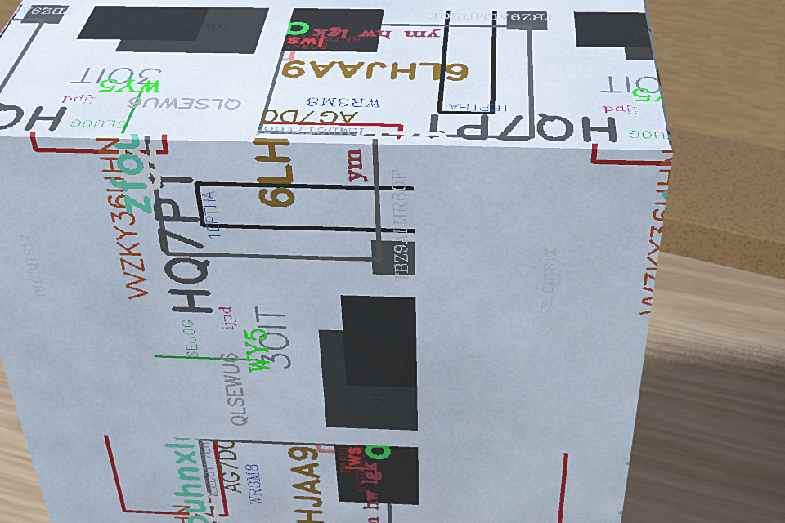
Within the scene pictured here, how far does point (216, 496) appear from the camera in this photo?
12.86 inches

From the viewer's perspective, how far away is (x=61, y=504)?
0.334 metres

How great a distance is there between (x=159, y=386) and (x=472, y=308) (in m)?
0.081

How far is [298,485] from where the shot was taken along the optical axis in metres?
0.321

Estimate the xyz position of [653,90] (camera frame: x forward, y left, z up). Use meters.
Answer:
(0.265, -0.056, 0.037)

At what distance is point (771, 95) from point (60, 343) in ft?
7.748

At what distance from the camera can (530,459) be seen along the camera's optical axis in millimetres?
309

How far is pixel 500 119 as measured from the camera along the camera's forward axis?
0.845 feet

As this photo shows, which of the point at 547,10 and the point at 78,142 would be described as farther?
the point at 547,10

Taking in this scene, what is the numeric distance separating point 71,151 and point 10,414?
0.871ft

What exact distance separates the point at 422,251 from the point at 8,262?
0.095 m

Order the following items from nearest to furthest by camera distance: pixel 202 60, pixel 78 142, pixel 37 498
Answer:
pixel 78 142 → pixel 202 60 → pixel 37 498

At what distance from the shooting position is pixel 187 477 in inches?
12.70

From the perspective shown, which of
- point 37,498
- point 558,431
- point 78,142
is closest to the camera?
point 78,142

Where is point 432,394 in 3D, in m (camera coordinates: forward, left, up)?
(0.297, -0.010, -0.032)

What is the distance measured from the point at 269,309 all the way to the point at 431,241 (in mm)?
43

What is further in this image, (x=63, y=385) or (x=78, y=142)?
(x=63, y=385)

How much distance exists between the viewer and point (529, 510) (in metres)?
0.321

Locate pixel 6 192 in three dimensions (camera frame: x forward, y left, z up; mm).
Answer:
(268, 84, 15)

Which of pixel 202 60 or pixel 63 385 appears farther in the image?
pixel 63 385

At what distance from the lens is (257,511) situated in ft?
1.080

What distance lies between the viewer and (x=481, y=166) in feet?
0.835

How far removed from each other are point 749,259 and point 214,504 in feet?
1.019
